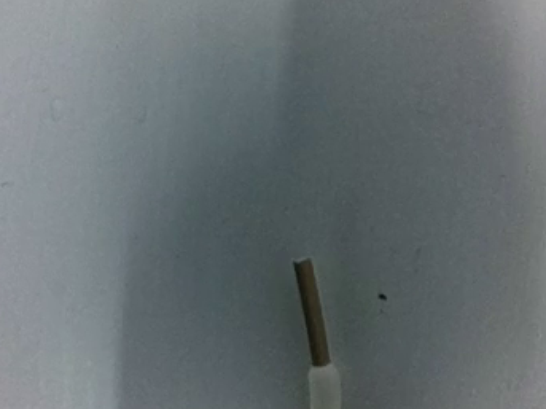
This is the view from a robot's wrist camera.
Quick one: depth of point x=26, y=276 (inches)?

It's roughly 4.2 inches from the lens.

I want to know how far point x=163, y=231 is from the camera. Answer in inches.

4.0 inches from the camera.

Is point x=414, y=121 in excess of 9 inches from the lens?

no

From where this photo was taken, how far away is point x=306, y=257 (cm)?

Estimated at 9.6 centimeters.

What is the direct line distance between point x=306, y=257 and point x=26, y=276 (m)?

approx 0.058 meters

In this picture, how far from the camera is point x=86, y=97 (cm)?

I'd say 10.6 centimeters.

